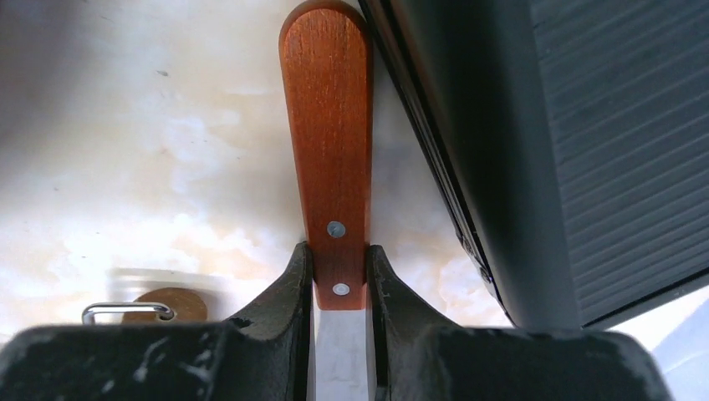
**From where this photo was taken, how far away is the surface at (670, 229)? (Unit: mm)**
Roughly 81 millimeters.

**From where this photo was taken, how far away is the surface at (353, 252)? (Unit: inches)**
The surface at (353, 252) sits about 5.3 inches away.

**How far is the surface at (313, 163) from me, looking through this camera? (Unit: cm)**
The camera is 11.3 centimeters from the surface at (313, 163).

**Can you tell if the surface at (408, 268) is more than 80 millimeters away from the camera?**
Yes

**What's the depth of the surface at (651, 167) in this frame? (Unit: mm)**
I'd say 70 millimeters.

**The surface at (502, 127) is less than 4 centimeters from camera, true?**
No

